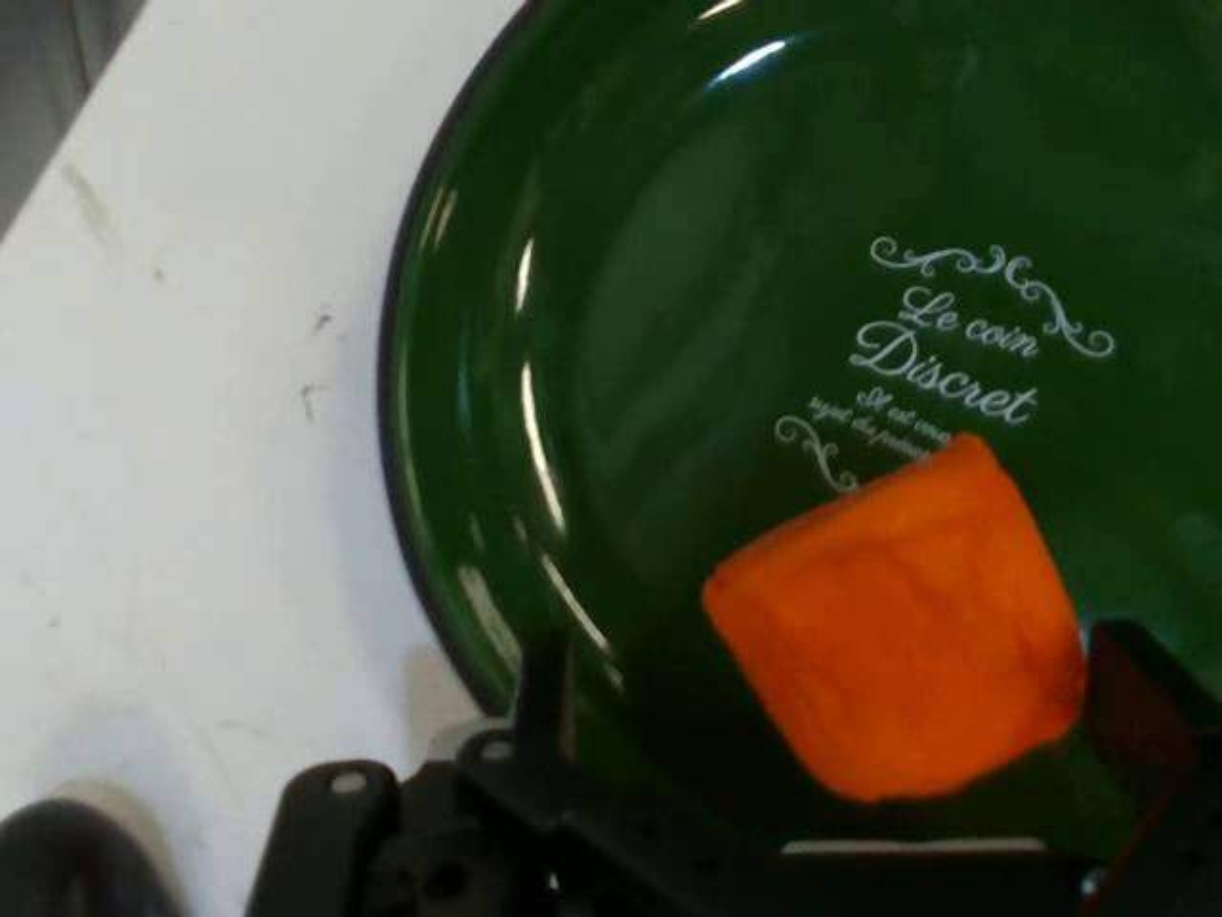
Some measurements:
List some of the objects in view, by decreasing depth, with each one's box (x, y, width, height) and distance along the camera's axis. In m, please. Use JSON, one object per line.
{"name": "green plate", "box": [380, 0, 842, 854], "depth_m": 0.262}
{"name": "orange cube", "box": [703, 436, 383, 364], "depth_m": 0.188}

